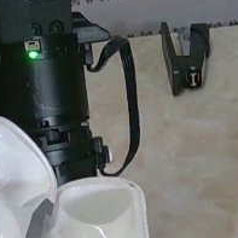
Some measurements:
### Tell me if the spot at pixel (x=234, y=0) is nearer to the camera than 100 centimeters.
yep

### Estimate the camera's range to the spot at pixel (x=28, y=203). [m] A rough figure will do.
It's about 0.09 meters away.

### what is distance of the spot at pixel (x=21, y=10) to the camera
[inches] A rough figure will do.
The camera is 8 inches from the spot at pixel (x=21, y=10).

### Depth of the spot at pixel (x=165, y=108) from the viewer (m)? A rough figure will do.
The spot at pixel (x=165, y=108) sits about 0.55 meters away.

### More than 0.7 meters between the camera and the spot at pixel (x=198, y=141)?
nope

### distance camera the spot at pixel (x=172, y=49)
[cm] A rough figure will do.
It's about 61 centimeters away.

